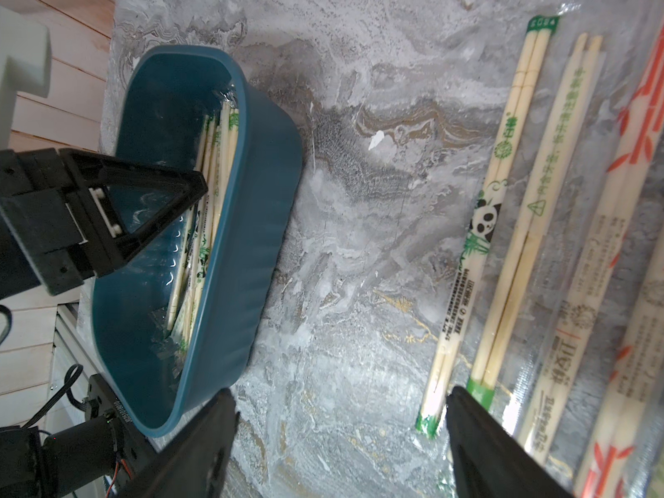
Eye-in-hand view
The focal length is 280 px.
Operator: Using the shallow dark teal plastic tray at [181, 76] as the anchor, say whether the panda is right or left of it in the image.
Robot: right
Operator: Relative to the photo, should the panda be pushed down or up so it arrives at the shallow dark teal plastic tray at [181, 76]?
Robot: up
Operator: For the panda to reach the shallow dark teal plastic tray at [181, 76], which depth direction relative to the camera is needed: farther or closer?
Robot: farther
